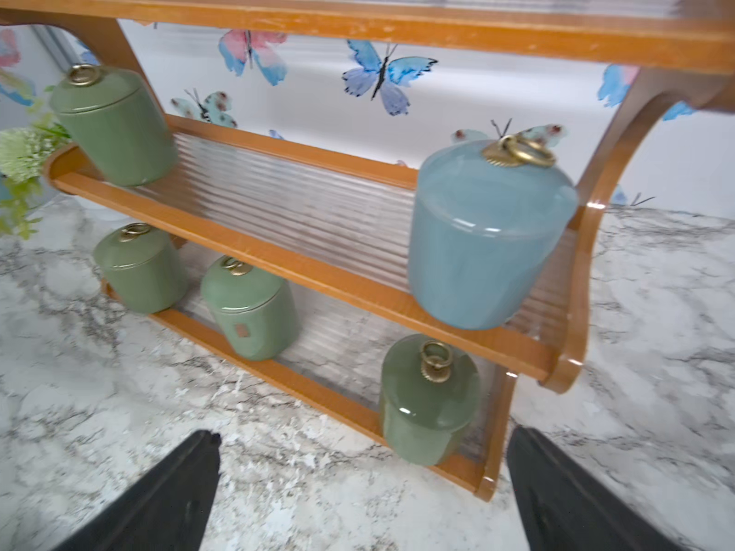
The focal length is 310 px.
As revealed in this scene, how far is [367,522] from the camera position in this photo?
0.870 ft

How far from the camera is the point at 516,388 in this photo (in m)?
0.33

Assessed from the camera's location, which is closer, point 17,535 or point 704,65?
point 704,65

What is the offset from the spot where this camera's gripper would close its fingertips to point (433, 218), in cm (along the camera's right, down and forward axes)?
(3.0, -7.6, 5.4)

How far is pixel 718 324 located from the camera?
36.1 cm

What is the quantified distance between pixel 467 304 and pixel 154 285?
341 mm

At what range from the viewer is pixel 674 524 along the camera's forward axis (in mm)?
260

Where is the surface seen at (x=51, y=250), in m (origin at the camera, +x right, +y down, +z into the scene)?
(-0.508, -0.037, 0.474)

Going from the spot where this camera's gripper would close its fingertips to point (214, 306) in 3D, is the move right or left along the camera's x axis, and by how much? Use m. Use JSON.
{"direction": "left", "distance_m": 0.139}

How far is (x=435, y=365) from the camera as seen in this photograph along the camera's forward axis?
227 mm

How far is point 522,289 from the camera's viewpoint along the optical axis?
0.16m

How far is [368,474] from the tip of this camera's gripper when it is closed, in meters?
0.23

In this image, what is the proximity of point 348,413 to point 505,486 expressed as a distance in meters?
0.15

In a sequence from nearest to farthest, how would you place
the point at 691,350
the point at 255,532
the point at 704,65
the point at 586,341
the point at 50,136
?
the point at 704,65 < the point at 586,341 < the point at 255,532 < the point at 691,350 < the point at 50,136

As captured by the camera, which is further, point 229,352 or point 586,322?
point 229,352

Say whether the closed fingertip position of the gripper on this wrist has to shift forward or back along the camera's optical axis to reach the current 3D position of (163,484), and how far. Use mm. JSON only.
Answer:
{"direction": "back", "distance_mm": 21}

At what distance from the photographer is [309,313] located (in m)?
0.39

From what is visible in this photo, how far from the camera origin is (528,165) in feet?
0.47

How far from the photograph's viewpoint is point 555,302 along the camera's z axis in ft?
0.65

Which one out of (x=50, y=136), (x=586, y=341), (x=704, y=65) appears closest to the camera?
(x=704, y=65)

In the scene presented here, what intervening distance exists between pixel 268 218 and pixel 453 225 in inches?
7.05

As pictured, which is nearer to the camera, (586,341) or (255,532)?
(586,341)

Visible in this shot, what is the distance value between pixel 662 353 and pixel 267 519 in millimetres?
428

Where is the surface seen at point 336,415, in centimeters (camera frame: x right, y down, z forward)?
(-3.0, 12.5, 29.4)

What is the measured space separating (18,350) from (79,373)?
4.08 inches

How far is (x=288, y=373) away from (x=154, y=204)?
19.9 cm

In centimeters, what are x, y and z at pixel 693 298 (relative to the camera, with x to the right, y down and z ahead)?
(38.8, 2.5, 38.1)
